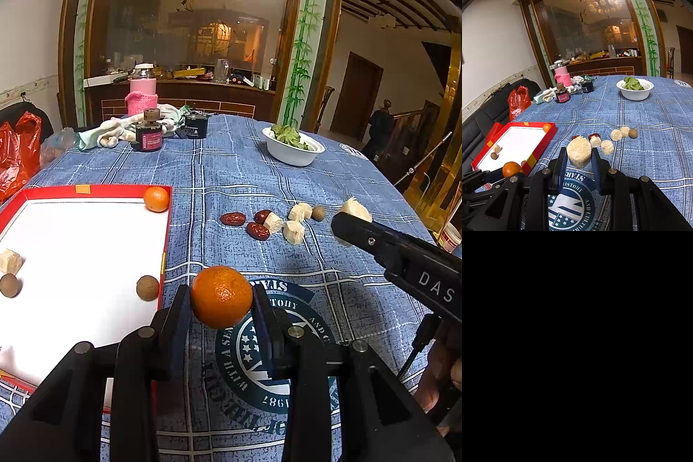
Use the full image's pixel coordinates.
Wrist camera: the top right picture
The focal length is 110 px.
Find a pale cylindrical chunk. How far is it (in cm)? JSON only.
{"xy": [579, 153], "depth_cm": 10.5}
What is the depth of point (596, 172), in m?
0.08
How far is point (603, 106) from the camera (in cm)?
37.8
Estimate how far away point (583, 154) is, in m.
0.10
